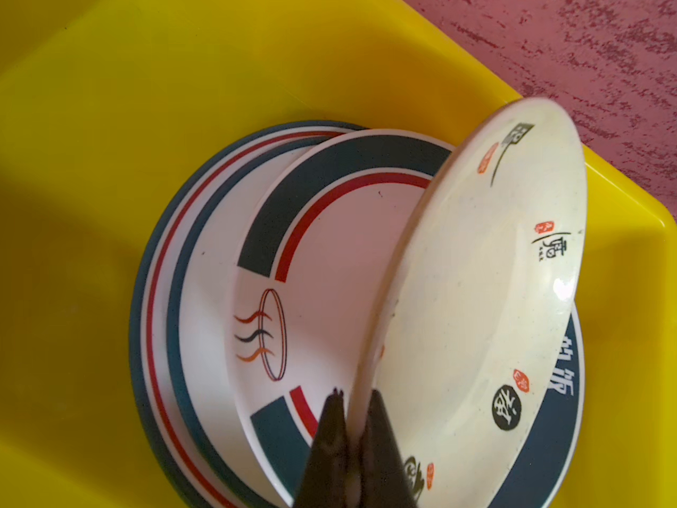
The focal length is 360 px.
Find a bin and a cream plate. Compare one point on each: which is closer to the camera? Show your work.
Bin: pixel (66, 57), depth ≈ 20.3 cm
Cream plate: pixel (481, 288), depth ≈ 15.1 cm
Comparison: 15.1 < 20.3
Closer: cream plate
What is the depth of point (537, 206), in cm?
16.0
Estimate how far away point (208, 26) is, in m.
0.227
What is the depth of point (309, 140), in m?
0.201
